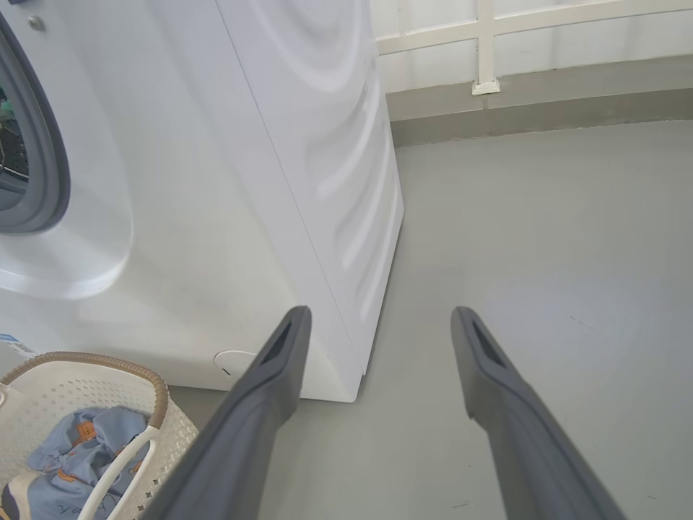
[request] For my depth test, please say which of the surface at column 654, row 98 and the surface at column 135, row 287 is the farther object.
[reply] The surface at column 654, row 98
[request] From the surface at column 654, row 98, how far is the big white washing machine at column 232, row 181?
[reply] 89.5 centimeters
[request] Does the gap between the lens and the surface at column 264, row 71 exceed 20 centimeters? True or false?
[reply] True
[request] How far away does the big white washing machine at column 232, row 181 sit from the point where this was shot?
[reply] 21.9 centimeters
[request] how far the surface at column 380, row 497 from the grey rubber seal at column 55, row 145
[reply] 40.9 centimeters
